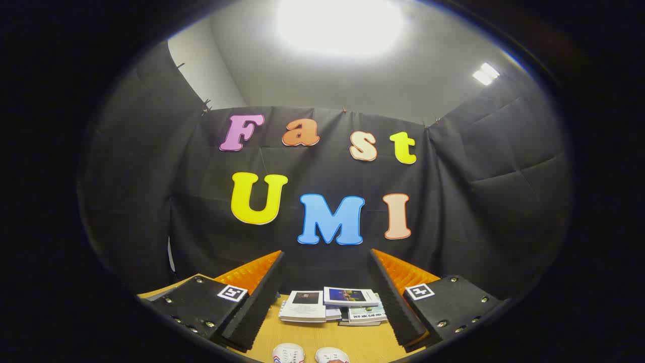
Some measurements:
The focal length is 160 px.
> Give the depth of the spot at <439, 146> relative to the camera. Tell me briefly.
Depth: 915mm.
> Can you measure the spot at <405, 72> to the spot at <301, 245>? Tell me briefly.
roughly 2537mm
> Looking at this photo, what's the depth of the spot at <402, 154>? Answer in a sentence.
The spot at <402, 154> sits about 1005mm away.
> Looking at this photo, what's the depth of the spot at <442, 229>? Tell me briefly.
Approximately 755mm.
> In this picture, how far from the camera is the spot at <254, 229>? Tell me briefly.
About 815mm from the camera.
> If I'm looking through this camera, how far away is the spot at <301, 245>? Tell me briefly.
Depth: 819mm.
> Which one is more distant from the lens: the spot at <405, 72> or the spot at <256, 240>? Answer in a sentence.
The spot at <405, 72> is deeper.
> What is the true 3D distance from the spot at <402, 154> to the spot at <439, 146>? Answer in a sentence.
I get 290mm.
